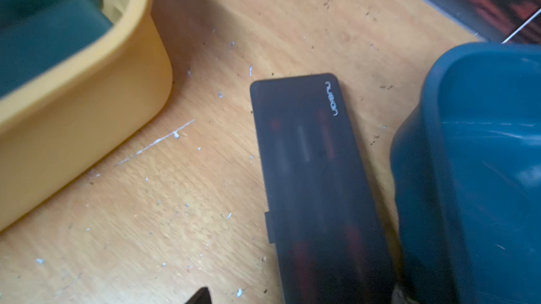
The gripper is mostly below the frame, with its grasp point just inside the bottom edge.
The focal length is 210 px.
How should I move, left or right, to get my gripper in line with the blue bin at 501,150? right
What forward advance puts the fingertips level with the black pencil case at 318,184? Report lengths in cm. 7
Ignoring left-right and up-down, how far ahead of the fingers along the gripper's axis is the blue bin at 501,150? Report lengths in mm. 113
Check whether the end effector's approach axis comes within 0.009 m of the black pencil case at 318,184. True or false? false
